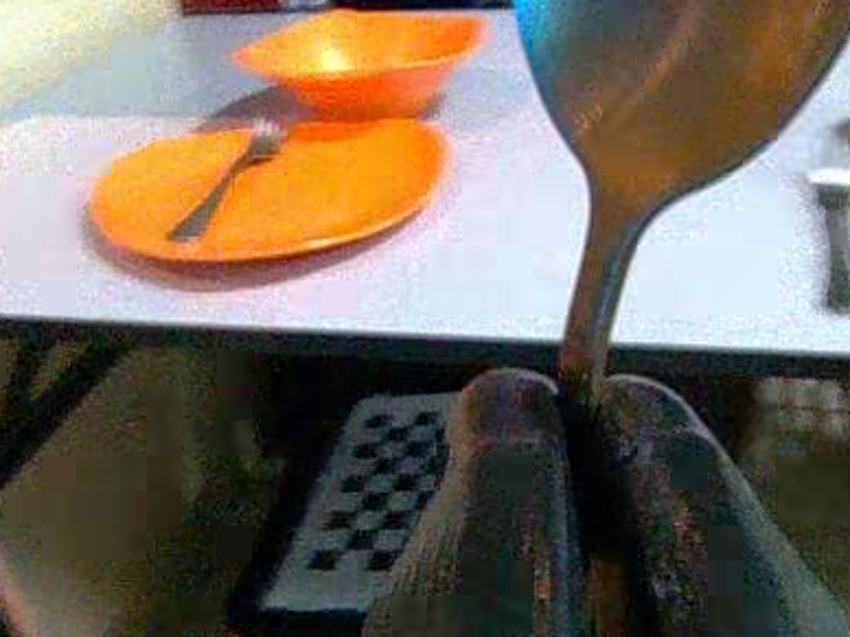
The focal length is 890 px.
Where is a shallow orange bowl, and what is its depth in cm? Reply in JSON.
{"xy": [318, 53], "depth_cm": 75.0}
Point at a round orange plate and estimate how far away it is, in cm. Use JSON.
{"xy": [338, 184], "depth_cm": 57.8}
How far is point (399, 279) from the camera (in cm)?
47.0
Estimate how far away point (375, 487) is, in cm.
103.1
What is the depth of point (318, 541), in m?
0.96
